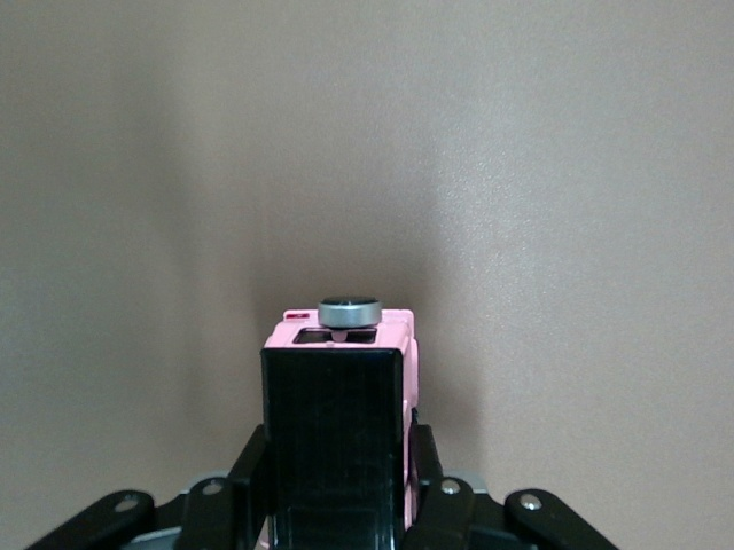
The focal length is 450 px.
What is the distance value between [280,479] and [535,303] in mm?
108

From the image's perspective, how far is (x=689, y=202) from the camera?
0.160 meters

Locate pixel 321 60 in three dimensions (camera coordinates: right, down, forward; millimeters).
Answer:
(-18, -83, 167)

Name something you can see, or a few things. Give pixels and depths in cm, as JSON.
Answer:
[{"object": "black roof", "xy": [333, 425], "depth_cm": 12.5}, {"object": "silver-rimmed spare wheel", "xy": [349, 309], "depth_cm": 13.2}]

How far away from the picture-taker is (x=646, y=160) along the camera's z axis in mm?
160

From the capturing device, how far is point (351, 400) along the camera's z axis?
0.125 meters

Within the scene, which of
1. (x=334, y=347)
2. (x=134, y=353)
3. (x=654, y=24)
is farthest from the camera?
(x=134, y=353)

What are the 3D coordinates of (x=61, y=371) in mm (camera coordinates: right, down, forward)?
(-130, 39, 185)

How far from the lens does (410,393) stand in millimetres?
153

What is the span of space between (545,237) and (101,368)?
18.6 cm

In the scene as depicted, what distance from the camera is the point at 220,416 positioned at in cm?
18.1

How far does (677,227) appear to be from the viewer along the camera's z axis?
0.528 feet

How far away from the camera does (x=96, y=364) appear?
184 millimetres

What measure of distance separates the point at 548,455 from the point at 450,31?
0.541 ft

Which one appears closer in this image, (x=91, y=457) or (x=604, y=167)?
(x=604, y=167)

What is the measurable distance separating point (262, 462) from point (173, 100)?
0.139m

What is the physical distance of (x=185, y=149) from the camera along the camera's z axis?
174 mm

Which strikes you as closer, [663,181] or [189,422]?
[663,181]
